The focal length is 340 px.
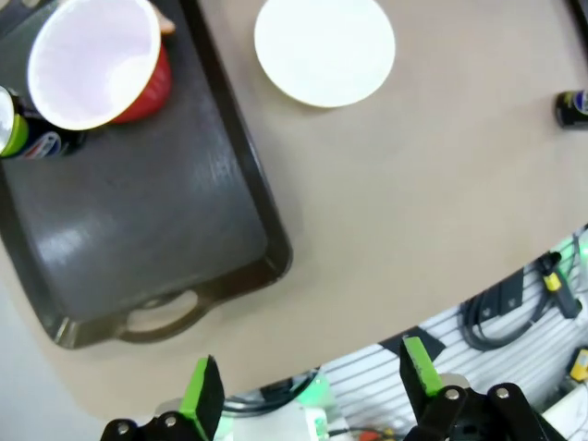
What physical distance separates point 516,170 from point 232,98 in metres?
0.36

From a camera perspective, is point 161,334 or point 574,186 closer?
point 161,334

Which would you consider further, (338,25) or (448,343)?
(448,343)

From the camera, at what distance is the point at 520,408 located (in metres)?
0.07

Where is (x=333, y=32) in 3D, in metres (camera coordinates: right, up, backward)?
(0.032, 0.148, -0.236)

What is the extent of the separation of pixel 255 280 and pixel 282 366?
0.392ft

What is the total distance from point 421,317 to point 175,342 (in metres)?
0.28

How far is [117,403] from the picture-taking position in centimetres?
31.3

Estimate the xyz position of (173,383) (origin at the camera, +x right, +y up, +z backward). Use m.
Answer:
(-0.132, -0.179, -0.322)

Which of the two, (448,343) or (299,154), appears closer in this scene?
(299,154)

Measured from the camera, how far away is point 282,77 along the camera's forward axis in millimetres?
238

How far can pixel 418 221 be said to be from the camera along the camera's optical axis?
349 mm

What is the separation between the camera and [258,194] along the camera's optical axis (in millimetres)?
287

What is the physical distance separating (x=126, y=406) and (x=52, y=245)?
0.20 meters

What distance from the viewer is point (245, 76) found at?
0.28 metres

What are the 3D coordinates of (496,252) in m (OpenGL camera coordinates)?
(0.268, -0.041, -0.385)

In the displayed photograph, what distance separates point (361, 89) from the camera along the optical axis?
24.3 cm

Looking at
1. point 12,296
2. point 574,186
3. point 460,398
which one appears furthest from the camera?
point 574,186

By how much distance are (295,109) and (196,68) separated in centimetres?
9.8

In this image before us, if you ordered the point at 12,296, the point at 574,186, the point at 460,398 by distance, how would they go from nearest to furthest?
the point at 460,398
the point at 12,296
the point at 574,186

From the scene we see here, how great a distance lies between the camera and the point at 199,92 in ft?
0.89

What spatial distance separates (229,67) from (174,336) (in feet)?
0.83

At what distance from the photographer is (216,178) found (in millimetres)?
288
